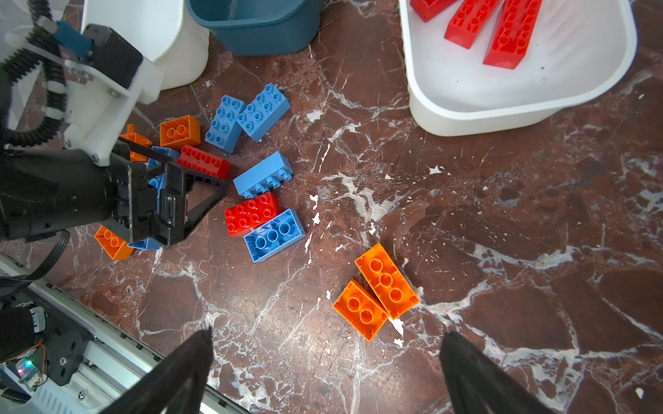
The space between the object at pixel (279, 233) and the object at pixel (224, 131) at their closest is 106mm.
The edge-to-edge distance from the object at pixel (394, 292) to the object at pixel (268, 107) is 188mm.
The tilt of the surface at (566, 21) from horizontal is 85°.
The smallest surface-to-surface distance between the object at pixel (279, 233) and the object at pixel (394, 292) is 65mm.
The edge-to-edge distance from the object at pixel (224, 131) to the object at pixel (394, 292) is 208mm.
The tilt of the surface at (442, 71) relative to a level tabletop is 1°.
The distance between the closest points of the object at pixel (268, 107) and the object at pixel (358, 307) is 199mm.
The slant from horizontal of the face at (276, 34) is 80°.
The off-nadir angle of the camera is 13°.
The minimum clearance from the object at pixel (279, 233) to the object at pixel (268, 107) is 99mm.
